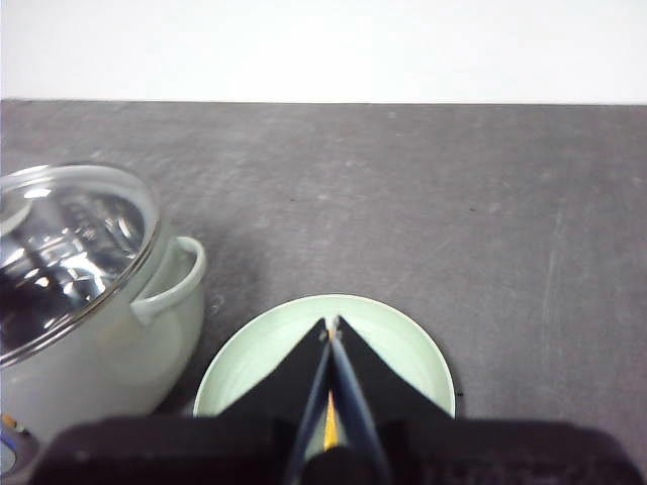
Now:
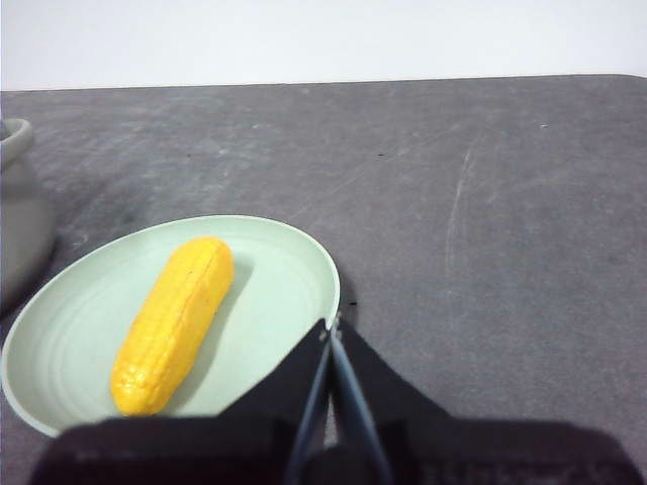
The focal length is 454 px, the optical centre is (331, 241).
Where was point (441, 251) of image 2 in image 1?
[536, 339]
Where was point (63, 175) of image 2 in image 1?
[186, 219]
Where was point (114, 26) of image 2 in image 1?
[210, 47]
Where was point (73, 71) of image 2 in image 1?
[170, 85]
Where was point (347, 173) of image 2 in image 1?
[441, 233]
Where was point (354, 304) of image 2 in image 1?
[461, 395]
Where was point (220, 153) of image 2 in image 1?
[320, 198]
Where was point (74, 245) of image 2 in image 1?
[214, 307]
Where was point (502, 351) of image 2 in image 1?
hidden
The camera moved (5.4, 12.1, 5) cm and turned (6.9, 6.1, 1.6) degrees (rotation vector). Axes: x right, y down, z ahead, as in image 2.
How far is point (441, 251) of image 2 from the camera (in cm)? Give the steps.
Match in image 1: (536, 339)
Lens distortion: small
Corrected for the turn = (536, 339) rotated by (-6.9, -6.1, -1.6) degrees = (489, 387)
Disparity in y = 387 - 251 = 136 px
Pixels from centre = 387 - 241 = 146 px
Depth = (focal length · move down - pixels from centre · move ahead) / disparity = (454 · 12.1 - 146 · 5) / 136 = (5493.4 - 730) / 136 = 4763.4 / 136 = 35.0 cm
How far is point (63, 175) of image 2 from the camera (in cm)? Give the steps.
Match in image 1: (186, 219)
Lens distortion: small
Corrected for the turn = (186, 219) rotated by (-6.9, -6.1, -1.6) degrees = (130, 279)
Disparity in y = 279 - 175 = 104 px
Pixels from centre = 279 - 241 = 38 px
Depth = (focal length · move down - pixels from centre · move ahead) / disparity = (454 · 12.1 - 38 · 5) / 104 = (5493.4 - 190) / 104 = 5303.4 / 104 = 51.0 cm
